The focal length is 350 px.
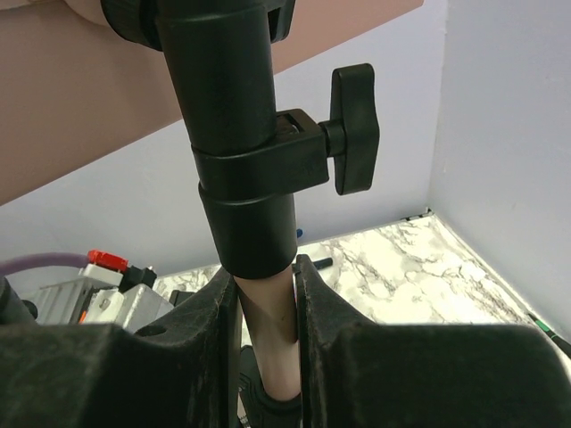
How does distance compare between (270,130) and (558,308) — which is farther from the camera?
(558,308)

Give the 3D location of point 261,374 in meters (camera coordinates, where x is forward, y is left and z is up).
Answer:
(0.131, 0.010, -0.059)

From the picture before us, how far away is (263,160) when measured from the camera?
9.1 cm

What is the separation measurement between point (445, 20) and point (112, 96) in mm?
627

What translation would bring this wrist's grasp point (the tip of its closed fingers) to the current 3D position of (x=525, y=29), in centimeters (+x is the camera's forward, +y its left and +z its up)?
(29.6, -31.2, 26.0)

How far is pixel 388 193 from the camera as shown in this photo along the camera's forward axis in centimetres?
74.0

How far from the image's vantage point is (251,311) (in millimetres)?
117

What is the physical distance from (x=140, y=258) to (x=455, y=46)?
691mm

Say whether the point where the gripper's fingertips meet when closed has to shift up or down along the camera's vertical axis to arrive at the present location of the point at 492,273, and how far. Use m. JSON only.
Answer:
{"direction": "down", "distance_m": 0.077}

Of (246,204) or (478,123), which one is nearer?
(246,204)

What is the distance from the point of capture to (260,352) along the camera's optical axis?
0.125 meters

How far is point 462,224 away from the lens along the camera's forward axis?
0.673 metres

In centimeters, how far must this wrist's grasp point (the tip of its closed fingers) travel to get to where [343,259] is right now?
52.8

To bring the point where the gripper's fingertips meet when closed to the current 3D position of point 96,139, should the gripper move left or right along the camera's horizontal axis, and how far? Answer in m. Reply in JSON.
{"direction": "left", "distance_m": 0.058}

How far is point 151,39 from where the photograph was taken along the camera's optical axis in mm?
90

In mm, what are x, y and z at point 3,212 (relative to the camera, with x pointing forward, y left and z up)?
(596, 492, 7)

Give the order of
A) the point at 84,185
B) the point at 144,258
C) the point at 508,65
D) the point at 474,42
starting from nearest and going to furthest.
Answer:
1. the point at 508,65
2. the point at 474,42
3. the point at 84,185
4. the point at 144,258

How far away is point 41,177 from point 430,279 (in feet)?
1.954

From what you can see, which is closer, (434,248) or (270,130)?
(270,130)

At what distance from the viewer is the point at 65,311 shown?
0.647 meters

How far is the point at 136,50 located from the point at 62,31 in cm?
2.0

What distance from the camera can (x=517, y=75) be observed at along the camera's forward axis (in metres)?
0.471

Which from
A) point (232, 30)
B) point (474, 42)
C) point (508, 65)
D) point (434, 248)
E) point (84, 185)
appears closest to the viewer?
point (232, 30)

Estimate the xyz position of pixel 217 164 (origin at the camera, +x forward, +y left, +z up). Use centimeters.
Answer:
(9.1, 1.9, 1.4)

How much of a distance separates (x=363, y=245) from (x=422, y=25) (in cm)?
39.6

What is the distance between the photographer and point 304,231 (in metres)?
0.737

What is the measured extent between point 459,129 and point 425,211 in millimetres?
223
